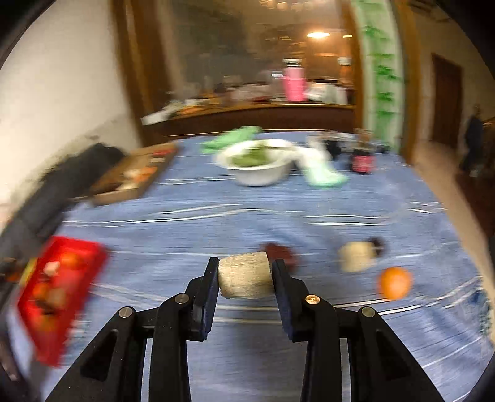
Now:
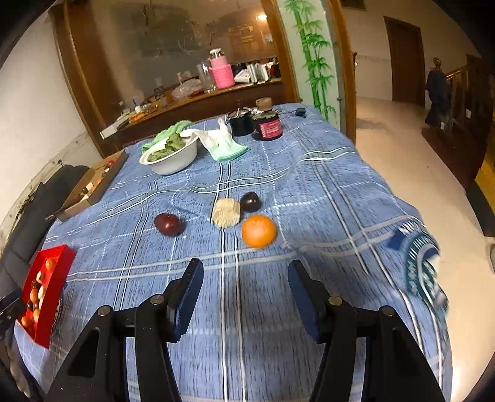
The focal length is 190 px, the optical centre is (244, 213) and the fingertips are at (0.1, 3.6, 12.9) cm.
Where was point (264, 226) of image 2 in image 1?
[405, 280]
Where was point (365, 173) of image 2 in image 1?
[453, 232]
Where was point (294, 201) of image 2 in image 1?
[413, 253]
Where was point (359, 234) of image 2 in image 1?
[457, 290]
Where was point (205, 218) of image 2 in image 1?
[326, 257]
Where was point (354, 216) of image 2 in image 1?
[454, 273]
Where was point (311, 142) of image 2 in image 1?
[407, 189]
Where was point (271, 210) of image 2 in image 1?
[395, 259]
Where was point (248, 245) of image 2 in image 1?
[384, 296]
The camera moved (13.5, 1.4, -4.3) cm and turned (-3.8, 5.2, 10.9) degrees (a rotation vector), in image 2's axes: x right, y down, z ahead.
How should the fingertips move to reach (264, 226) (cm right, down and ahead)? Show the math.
In image 1: (405, 280)
Lens distortion: too large to triangulate
Estimated depth ≈ 18.6 cm
Right of the camera = (x − centre x) × depth ÷ focal length = (264 − 244) × 18.6 ÷ 190 = 2.0 cm
Down from the camera = (y − centre y) × depth ÷ focal length = (226 − 213) × 18.6 ÷ 190 = 1.3 cm
Offset = (right, down, depth) − fingertips = (2.0, 1.3, 18.6) − (0.1, 3.6, 12.9) = (1.9, -2.3, 5.7) cm
Would the fingertips close on that exact spot? no
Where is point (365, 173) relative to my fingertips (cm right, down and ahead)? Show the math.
In image 1: (453, 232)
Lens distortion: too large to triangulate
Estimated depth ≈ 22.7 cm
Right of the camera ≈ 17.2 cm
Down from the camera ≈ -5.7 cm
Offset = (right, down, depth) − fingertips = (17.2, -5.7, 22.7) − (0.1, 3.6, 12.9) = (17.1, -9.3, 9.8) cm
Would the fingertips close on that exact spot? no
